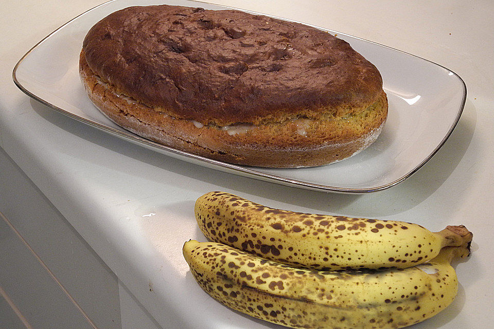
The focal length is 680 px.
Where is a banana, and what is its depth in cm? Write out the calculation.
Pixel: (320, 237)
Edge pixels: (196, 220), (468, 241)
Size in the image = √((468 − 196)² + (241 − 220)²) = 273 px
True size ≈ 18.6 cm
Depth = focal length × true size / size in the image = 680 × 18.6 / 273 = 46.3 cm
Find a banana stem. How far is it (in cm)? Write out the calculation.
Pixel: (452, 253)
Edge pixels: (430, 261), (469, 247)
Size in the image = √((469 − 430)² + (261 − 247)²) = 41 px
True size ≈ 3.1 cm
Depth = focal length × true size / size in the image = 680 × 3.1 / 41 = 51.4 cm
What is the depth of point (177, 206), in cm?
55.2
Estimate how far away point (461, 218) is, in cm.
55.7
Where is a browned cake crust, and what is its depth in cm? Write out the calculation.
Pixel: (234, 85)
Edge pixels: (82, 56), (386, 114)
Size in the image = √((386 − 82)² + (114 − 56)²) = 309 px
True size ≈ 26.4 cm
Depth = focal length × true size / size in the image = 680 × 26.4 / 309 = 58.1 cm
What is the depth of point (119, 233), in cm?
53.0
